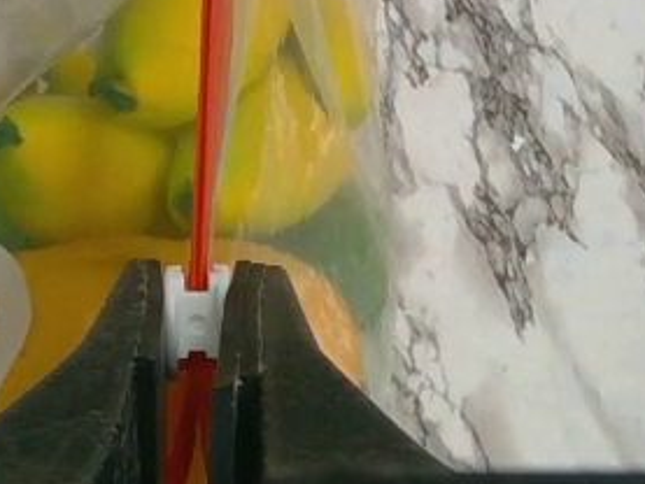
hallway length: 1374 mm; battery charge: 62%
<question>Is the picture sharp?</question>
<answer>No, slightly blurry</answer>
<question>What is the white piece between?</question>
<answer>Jaws</answer>
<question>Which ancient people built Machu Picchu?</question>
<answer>Machu Picchu was built by the Inca.</answer>
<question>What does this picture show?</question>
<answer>Dark gripper jaws hold a small white slider on the red seal of a clear plastic bag with yellow and orange fruit-like items, on a marbled surface.</answer>
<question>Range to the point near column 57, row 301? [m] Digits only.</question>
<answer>0.159</answer>
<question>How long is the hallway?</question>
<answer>The hallway is 1374 mm long.</answer>
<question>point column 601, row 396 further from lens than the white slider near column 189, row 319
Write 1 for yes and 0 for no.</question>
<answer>1</answer>
